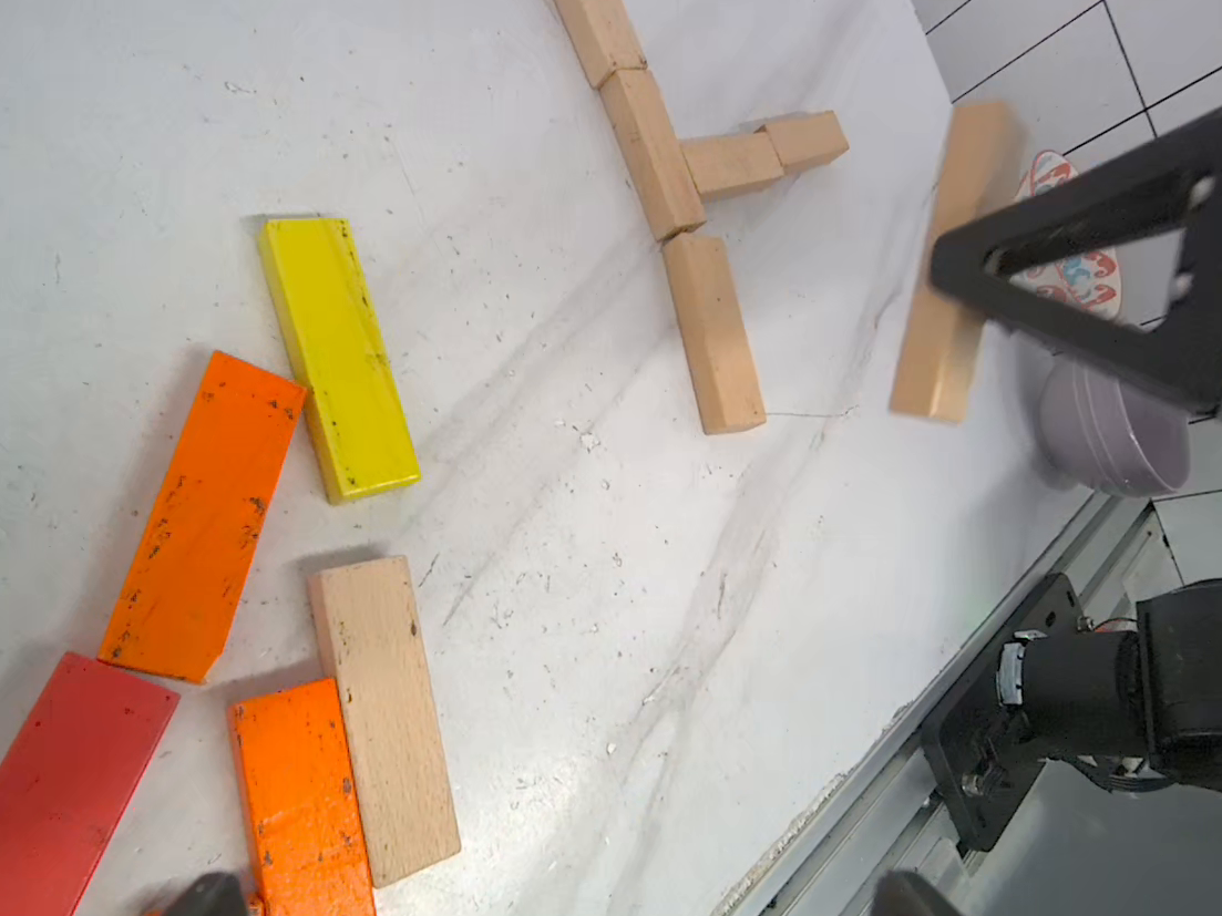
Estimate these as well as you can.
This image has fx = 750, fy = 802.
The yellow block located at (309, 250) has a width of 30 mm.
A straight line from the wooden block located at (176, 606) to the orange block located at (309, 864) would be 77 mm long.
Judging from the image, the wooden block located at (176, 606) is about 86 mm long.
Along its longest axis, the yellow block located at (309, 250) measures 88 mm.
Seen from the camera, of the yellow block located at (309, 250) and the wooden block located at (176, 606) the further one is the yellow block.
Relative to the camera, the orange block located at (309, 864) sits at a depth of 208 mm.
